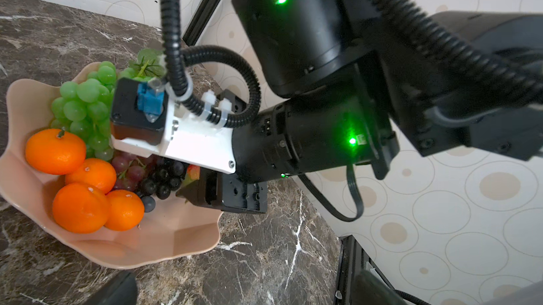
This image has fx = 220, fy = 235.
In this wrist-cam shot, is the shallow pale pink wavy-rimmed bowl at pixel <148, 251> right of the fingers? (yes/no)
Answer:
no
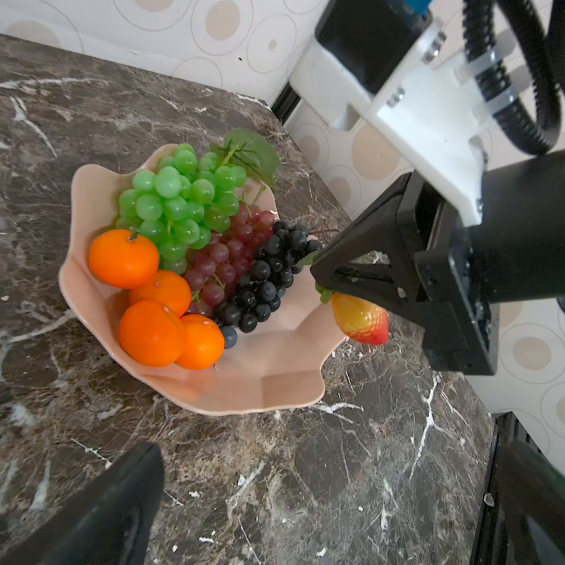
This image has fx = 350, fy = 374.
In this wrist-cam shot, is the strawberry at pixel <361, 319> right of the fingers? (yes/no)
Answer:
yes
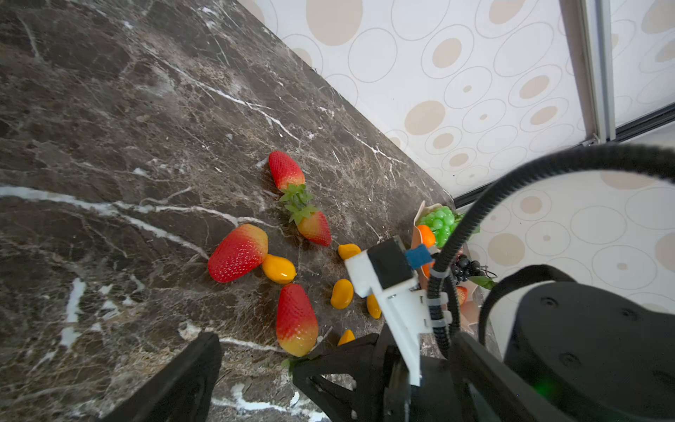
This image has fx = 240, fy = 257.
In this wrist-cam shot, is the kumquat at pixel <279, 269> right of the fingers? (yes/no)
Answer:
no
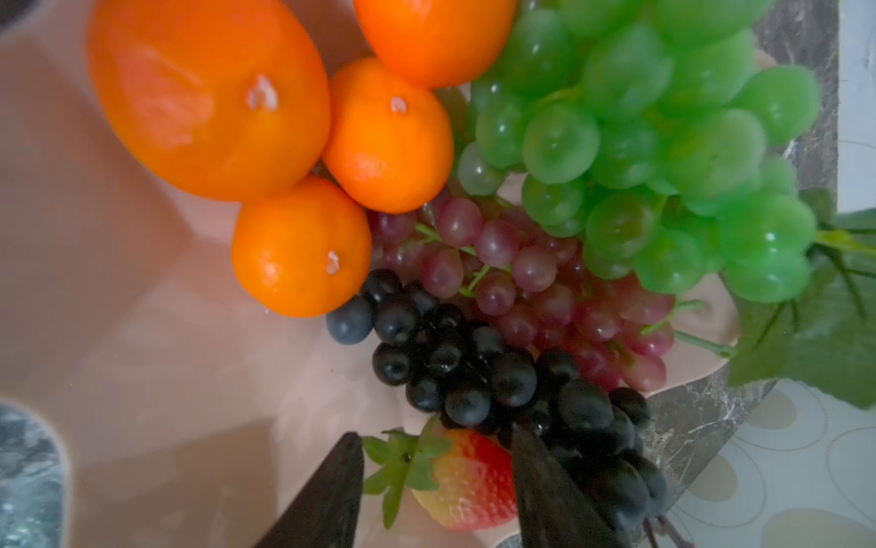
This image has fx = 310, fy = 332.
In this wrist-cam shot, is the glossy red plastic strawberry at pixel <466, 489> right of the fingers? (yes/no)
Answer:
yes
